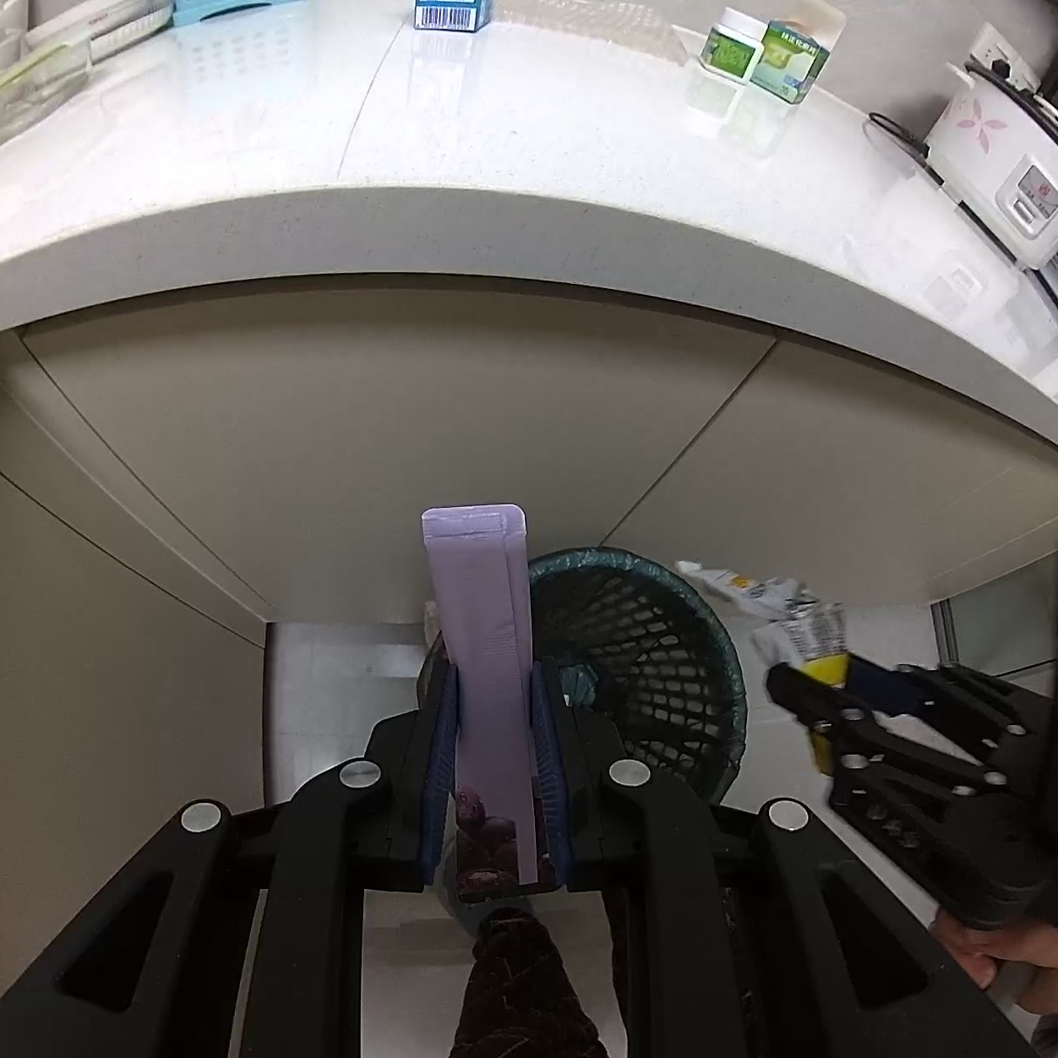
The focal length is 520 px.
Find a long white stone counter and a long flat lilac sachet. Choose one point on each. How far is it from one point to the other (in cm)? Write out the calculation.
Long white stone counter: at (175, 195), depth ≈ 12.2 cm
Long flat lilac sachet: at (480, 609), depth ≈ 13.0 cm
Offset across the image ≈ 17.3 cm
Depth offset = 13.0 − 12.2 = 0.8 cm
Total distance = √(offset across the image² + depth offset²) = √(17.3² + 0.8²) = 17.3 cm
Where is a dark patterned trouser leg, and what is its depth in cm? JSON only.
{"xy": [520, 996], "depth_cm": 45.3}
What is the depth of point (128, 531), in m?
0.374
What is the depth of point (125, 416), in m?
0.246
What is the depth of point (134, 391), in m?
0.227
